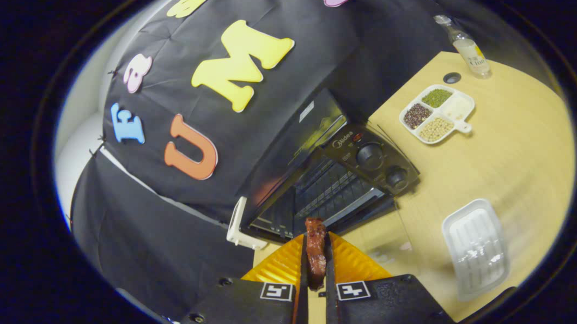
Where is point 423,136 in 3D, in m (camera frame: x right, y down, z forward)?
(0.262, -0.062, 0.268)

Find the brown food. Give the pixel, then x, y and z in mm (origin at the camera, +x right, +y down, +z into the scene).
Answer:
[316, 250], at (16, 67, 100)

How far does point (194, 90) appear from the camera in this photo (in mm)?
551

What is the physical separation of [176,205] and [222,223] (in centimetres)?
34.2

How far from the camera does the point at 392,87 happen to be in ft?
1.539

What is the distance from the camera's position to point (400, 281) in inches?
2.00

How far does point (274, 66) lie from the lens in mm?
487

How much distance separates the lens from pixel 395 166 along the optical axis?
207mm

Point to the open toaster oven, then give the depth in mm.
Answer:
(328, 185), 402 mm

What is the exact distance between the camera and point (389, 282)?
53 millimetres

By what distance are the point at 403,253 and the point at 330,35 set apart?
66.4 centimetres

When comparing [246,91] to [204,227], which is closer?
[246,91]

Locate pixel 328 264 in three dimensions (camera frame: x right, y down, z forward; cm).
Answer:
(2.1, 7.1, 8.6)

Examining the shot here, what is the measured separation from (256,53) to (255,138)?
0.348 metres

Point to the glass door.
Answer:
(394,239)

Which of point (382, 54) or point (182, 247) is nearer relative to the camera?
point (382, 54)

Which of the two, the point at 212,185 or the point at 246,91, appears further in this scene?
the point at 212,185

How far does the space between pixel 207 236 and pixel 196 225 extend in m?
0.104

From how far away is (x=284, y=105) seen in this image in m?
0.552

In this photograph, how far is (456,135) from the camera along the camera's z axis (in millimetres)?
203
